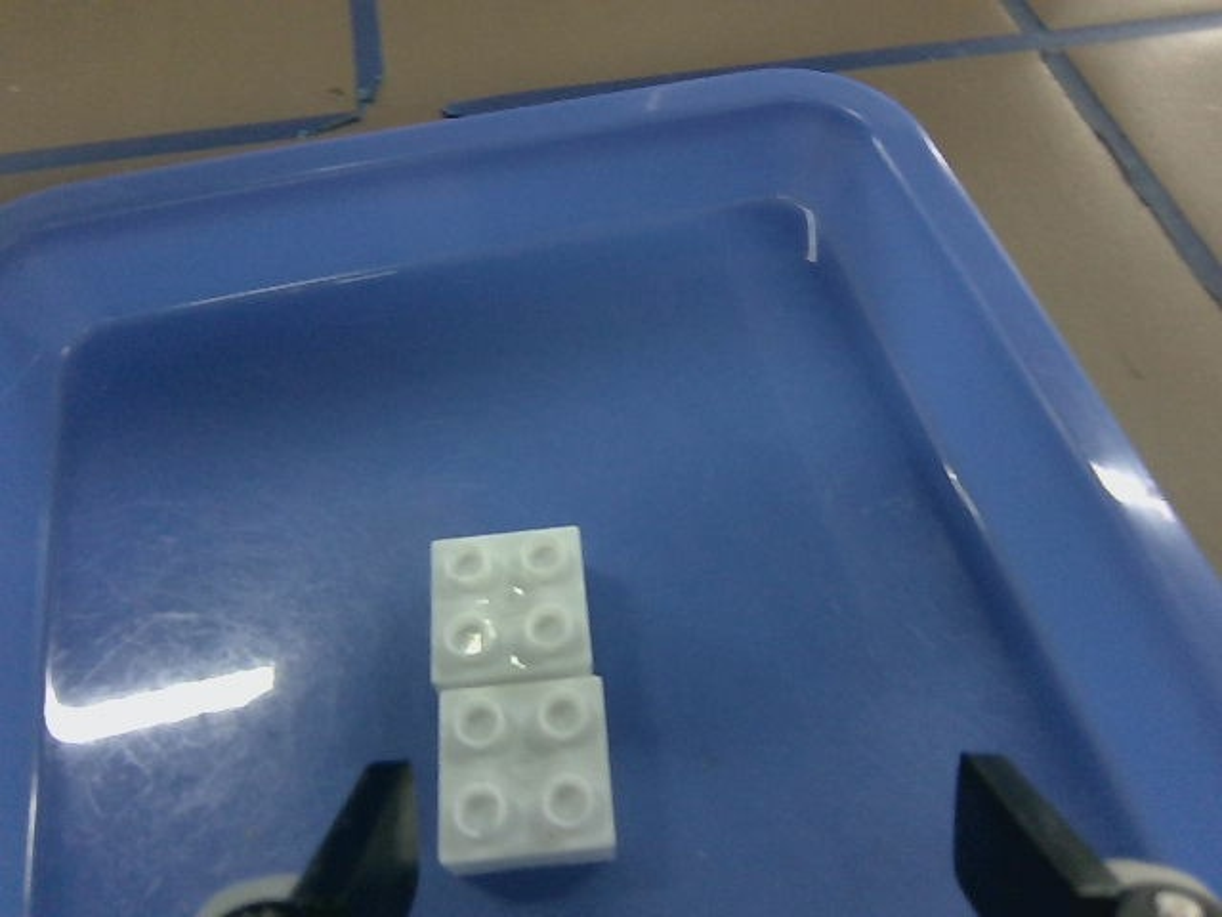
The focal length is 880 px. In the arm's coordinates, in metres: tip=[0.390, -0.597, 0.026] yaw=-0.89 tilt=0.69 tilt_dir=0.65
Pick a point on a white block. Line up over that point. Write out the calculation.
White block: pixel (524, 793)
Going straight down, the gripper lands at: (673, 814)
Offset right in the image ~ -0.030 m
Offset up in the image ~ 0.000 m
Image right, in the arm's axes = (cos(yaw), sin(yaw)) = (cos(-0.89), sin(-0.89)) = (0.629, -0.777)
Image up, in the arm's axes = (-sin(yaw), cos(yaw)) = (0.777, 0.629)
Move = offset right * image right + offset up * image up = -0.030 * (0.629, -0.777) + 0.000 * (0.777, 0.629) = (-0.019, 0.023) m
Goal = tip + move = (0.390, -0.597) + (-0.019, 0.023) = (0.371, -0.574) m
Distance to move = sqrt((-0.019)**2 + 0.023**2) = 0.030 m
Lined up already (within 0.02 m)? 0.030 >= 0.02, so no
